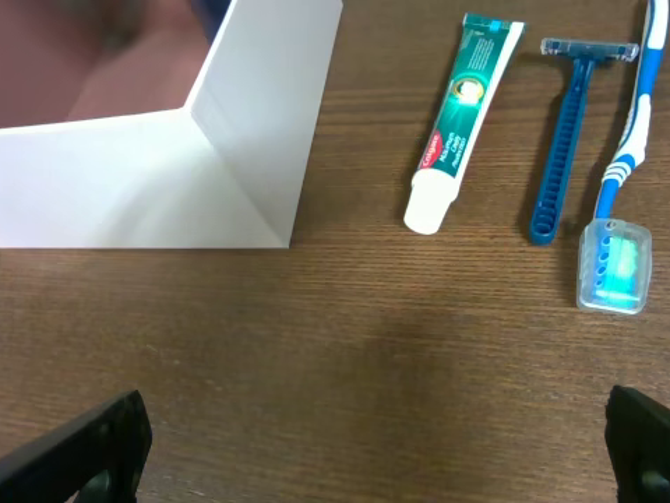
the blue razor @ (591, 53) sideways correction: 110 mm to the right.
Euclidean distance to the toothpaste tube from fingertips: 228 mm.
jaw tips to the blue razor @ (591, 53) forward along the gripper's pointing direction: 172 mm.
Vertical direction from the gripper axis to the blue razor @ (591, 53) in wrist view: Up.
